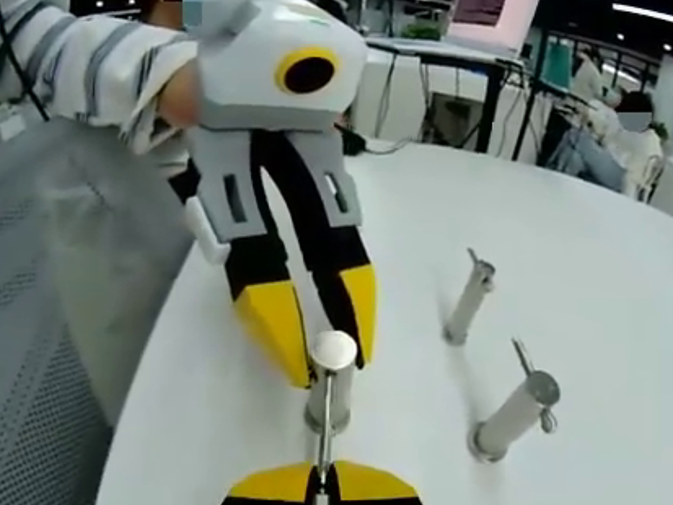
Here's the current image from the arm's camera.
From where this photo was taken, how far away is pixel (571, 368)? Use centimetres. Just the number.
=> 21.0
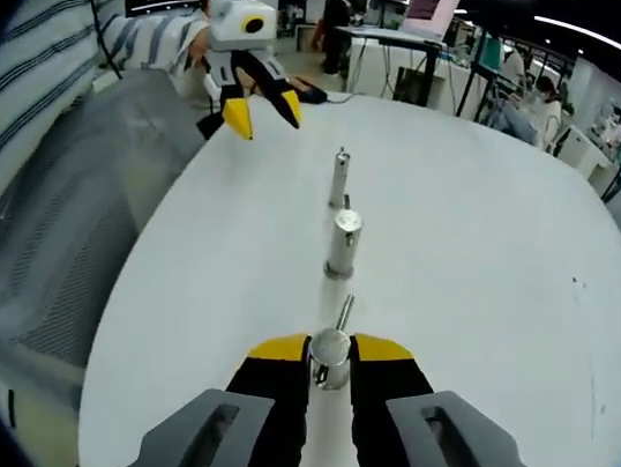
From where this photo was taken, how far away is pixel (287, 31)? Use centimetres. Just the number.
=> 401.9
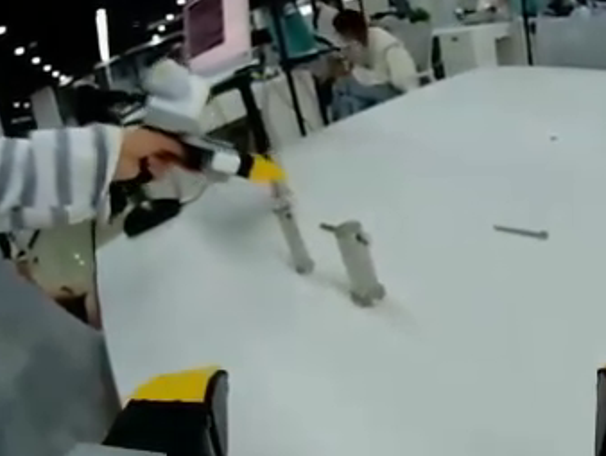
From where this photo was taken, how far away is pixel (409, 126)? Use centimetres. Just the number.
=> 65.0
